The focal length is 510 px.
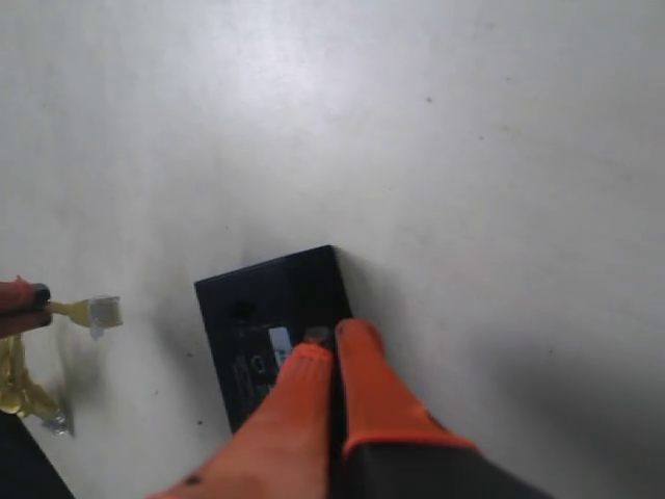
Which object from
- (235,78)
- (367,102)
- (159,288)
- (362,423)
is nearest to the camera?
(362,423)

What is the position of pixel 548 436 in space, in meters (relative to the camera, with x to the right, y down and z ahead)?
(0.057, 0.055, 0.137)

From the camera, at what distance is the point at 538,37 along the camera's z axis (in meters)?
0.13

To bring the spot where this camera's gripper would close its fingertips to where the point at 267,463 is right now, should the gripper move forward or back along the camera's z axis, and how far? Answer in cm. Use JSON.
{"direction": "back", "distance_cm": 5.4}

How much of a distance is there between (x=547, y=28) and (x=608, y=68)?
0.059 feet

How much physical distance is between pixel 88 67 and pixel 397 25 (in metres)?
0.21

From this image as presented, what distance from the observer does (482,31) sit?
0.451 feet

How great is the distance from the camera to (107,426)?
1.116 ft

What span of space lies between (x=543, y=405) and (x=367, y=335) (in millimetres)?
60

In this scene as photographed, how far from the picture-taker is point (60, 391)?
389 mm

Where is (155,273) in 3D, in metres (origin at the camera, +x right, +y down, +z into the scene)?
(-0.094, 0.025, 0.273)

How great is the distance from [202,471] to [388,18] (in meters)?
0.14

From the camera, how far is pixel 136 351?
299 mm

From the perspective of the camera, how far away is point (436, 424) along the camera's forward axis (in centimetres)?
7.8

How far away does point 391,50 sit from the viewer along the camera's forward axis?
0.16 m

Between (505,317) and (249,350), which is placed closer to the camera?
(505,317)

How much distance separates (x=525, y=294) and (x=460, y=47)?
7.0 centimetres

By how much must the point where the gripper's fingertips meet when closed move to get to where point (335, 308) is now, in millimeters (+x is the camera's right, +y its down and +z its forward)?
(0, -7, 50)

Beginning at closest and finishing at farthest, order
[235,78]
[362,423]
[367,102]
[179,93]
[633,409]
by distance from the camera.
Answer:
[362,423] < [633,409] < [367,102] < [235,78] < [179,93]

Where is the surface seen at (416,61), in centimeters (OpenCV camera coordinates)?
(2.5, -4.9, 15.2)

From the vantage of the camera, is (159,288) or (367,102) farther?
(159,288)

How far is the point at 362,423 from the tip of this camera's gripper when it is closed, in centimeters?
4.2

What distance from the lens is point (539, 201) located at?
0.13 meters

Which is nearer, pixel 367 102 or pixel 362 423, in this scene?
pixel 362 423

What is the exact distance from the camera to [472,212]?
145mm

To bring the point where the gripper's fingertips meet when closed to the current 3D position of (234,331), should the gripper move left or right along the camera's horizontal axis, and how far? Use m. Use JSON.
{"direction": "left", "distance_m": 0.035}
